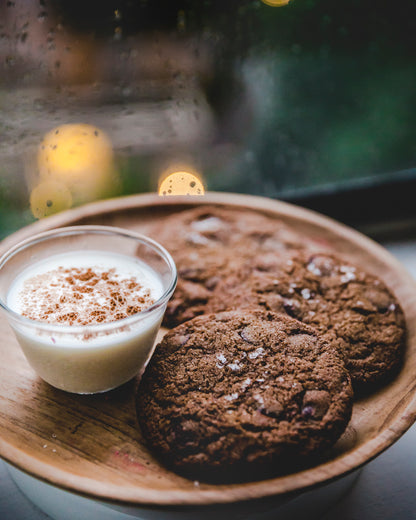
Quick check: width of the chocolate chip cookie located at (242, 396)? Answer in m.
0.088
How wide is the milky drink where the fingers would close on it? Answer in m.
0.066
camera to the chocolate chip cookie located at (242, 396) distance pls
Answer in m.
0.328
